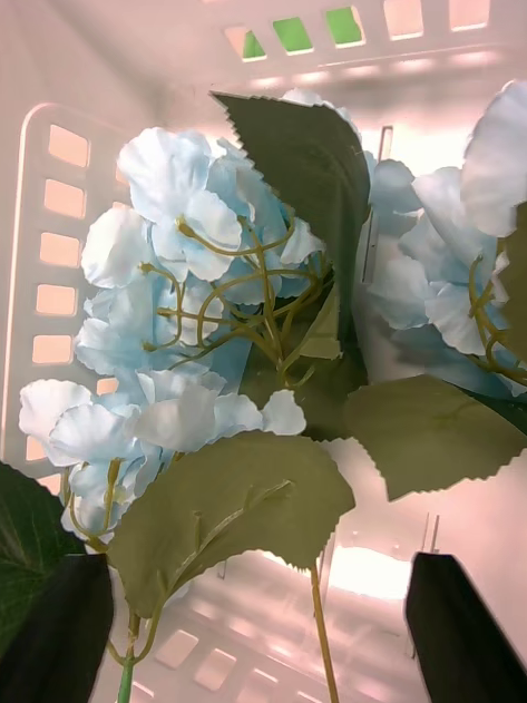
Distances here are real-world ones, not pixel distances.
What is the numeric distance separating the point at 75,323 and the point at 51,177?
7.3cm

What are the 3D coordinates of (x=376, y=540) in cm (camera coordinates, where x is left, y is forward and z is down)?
(-5.6, 21.9, 9.5)

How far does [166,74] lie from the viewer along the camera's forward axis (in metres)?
0.239

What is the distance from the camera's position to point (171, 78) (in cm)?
24.2

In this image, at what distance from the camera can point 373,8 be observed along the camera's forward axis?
181mm

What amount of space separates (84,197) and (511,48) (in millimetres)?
208

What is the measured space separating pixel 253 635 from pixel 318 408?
0.462ft

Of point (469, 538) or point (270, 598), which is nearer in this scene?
point (469, 538)

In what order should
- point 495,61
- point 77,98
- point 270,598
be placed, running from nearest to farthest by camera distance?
1. point 495,61
2. point 77,98
3. point 270,598

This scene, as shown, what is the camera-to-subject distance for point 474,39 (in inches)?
7.25

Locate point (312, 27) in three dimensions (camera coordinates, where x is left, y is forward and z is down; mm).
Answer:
(-22, 197, -148)

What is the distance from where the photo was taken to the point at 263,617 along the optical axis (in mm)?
246

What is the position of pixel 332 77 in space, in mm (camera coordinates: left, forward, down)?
(-35, 217, -137)

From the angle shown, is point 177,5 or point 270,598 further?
point 270,598

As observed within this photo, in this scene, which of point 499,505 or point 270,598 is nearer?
point 499,505

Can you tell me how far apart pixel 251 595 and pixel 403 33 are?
0.295 m

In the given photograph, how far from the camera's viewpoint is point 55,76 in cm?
20.1

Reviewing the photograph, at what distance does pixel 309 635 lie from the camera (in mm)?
235

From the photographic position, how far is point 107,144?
23.3 cm

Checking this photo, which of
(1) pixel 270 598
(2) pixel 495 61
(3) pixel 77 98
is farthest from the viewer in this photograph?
(1) pixel 270 598

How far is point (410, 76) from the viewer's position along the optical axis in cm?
20.3

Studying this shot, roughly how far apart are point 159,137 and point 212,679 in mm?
261

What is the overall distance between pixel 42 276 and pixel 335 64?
0.178 m
